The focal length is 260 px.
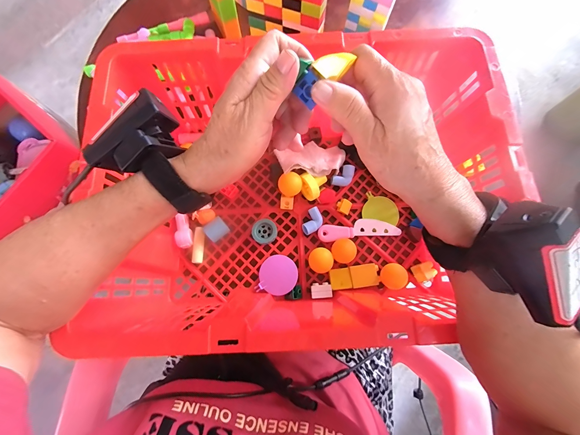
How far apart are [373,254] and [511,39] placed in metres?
1.361

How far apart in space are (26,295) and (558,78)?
1.699 m

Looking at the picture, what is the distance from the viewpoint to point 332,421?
10.07 inches

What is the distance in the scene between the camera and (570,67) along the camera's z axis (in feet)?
3.561

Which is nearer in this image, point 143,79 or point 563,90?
point 143,79

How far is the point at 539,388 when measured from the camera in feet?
0.586

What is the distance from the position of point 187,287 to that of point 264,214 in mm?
163

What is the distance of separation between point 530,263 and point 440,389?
329 mm

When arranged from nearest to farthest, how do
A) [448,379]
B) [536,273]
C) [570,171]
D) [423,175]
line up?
[536,273], [423,175], [448,379], [570,171]

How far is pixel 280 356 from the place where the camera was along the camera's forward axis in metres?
0.387

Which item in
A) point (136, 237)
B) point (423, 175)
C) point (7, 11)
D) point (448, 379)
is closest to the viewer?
point (423, 175)

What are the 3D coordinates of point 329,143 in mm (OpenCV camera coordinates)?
(69, -129, 456)

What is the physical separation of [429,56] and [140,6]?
1.915 ft

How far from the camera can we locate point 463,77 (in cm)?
34.6

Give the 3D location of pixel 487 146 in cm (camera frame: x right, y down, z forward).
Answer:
(23.0, -8.2, 30.3)

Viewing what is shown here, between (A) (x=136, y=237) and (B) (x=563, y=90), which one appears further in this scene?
(B) (x=563, y=90)

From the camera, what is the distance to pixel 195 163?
19.6 centimetres

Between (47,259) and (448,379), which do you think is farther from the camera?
(448,379)

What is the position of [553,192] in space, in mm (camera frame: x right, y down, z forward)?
(1048, -99, 1039)

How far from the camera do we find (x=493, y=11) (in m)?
1.135

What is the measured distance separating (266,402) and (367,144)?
269 mm

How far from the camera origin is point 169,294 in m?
0.391

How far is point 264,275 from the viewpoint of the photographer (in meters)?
0.394
